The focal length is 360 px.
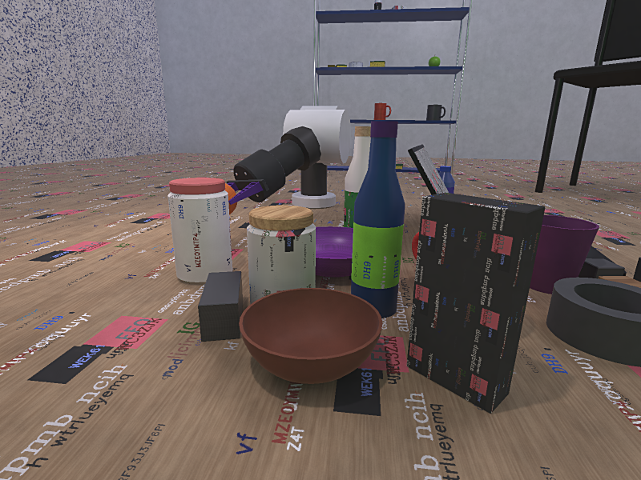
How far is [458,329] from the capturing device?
296mm

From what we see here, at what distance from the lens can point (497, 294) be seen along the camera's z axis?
0.873 feet

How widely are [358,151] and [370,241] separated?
28.7 centimetres

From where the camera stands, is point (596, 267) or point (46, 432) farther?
point (596, 267)

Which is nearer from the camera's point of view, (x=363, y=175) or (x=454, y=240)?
(x=454, y=240)

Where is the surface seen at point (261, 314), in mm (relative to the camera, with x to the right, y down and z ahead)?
(-61, 78, 371)

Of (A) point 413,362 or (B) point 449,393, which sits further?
(A) point 413,362

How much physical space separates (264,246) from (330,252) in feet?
0.877

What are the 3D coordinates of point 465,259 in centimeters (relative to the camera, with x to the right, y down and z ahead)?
(11.4, 1.5, 28.0)

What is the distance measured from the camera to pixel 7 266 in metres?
0.591

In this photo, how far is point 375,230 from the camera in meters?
0.405

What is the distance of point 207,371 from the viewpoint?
0.335m

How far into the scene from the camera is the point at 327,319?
0.394m

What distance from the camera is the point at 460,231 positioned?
279 mm

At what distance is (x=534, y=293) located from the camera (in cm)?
51.4

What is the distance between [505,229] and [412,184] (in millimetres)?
1452

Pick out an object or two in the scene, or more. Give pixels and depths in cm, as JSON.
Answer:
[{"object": "jar", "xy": [199, 228], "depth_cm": 50.0}, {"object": "bowl", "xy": [310, 334], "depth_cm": 38.7}, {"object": "block", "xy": [221, 306], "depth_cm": 37.5}]

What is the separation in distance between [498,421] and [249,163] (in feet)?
1.683
